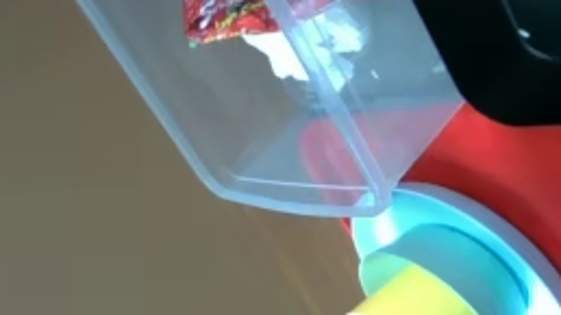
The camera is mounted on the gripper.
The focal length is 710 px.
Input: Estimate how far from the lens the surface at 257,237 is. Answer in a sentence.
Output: The surface at 257,237 sits 29.7 in from the camera.
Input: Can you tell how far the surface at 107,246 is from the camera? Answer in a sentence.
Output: The z-distance from the camera to the surface at 107,246 is 26.3 in.
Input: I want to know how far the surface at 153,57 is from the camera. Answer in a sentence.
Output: In this image, the depth of the surface at 153,57 is roughly 17.1 in.
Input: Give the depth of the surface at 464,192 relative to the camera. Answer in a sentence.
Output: The camera sees the surface at 464,192 at a depth of 17.3 in.
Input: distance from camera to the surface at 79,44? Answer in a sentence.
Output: From where the picture was taken, the surface at 79,44 is about 25.8 in away.
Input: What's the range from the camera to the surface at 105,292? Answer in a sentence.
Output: From the viewpoint of this photo, the surface at 105,292 is 26.2 in away.
